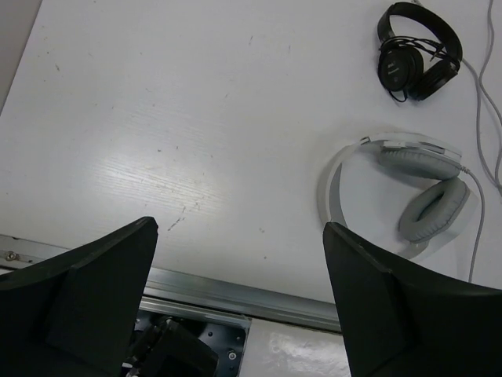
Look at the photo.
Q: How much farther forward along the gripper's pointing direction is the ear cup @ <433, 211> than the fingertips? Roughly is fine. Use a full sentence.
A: Moving straight along its axis, the tool tip reaches the level of the ear cup @ <433, 211> after 18 cm.
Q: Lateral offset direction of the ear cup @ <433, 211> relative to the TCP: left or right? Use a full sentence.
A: Compared with the jaws, the ear cup @ <433, 211> is off to the right.
